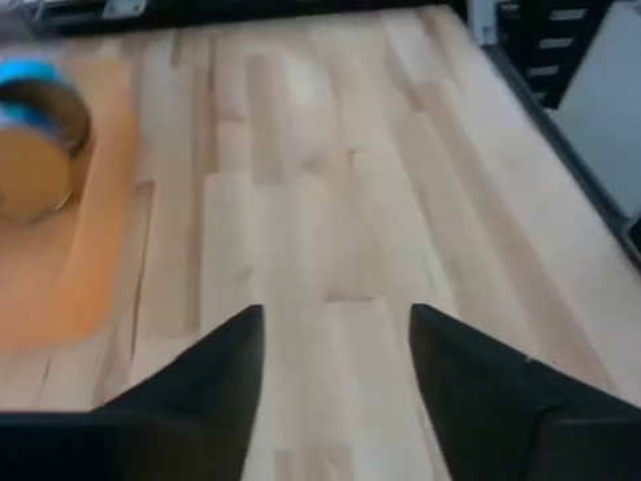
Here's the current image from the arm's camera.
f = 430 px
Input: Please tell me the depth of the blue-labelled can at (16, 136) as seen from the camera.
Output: roughly 30 centimeters
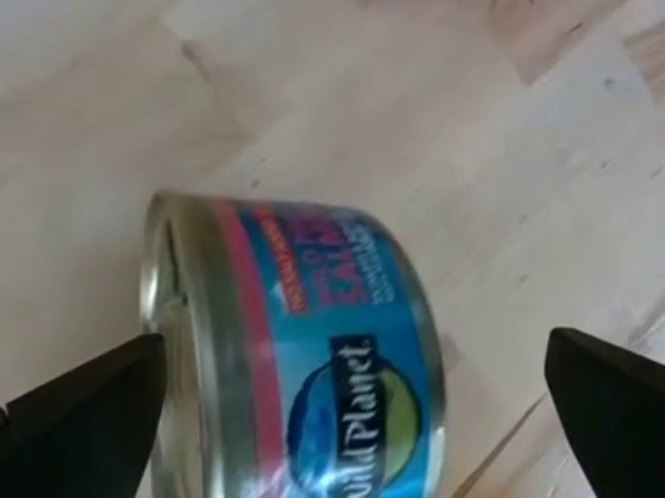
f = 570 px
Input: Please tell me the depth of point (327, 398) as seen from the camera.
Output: roughly 9 centimeters
